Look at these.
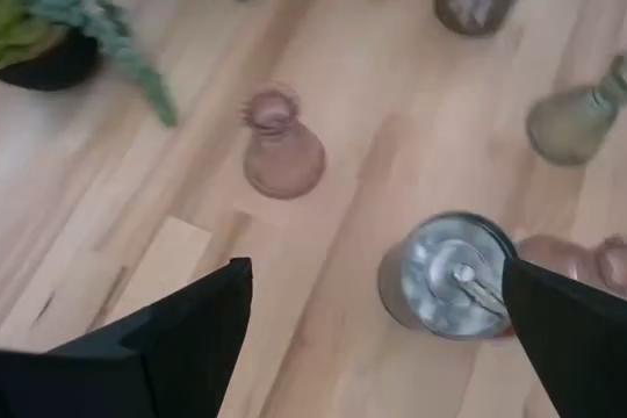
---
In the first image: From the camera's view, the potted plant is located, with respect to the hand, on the left.
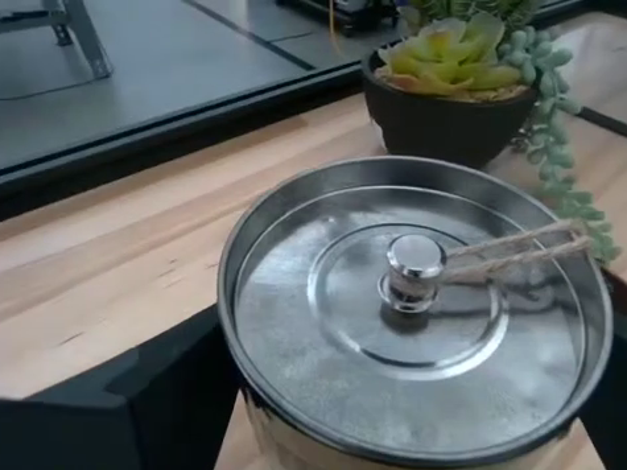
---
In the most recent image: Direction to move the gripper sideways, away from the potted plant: left.
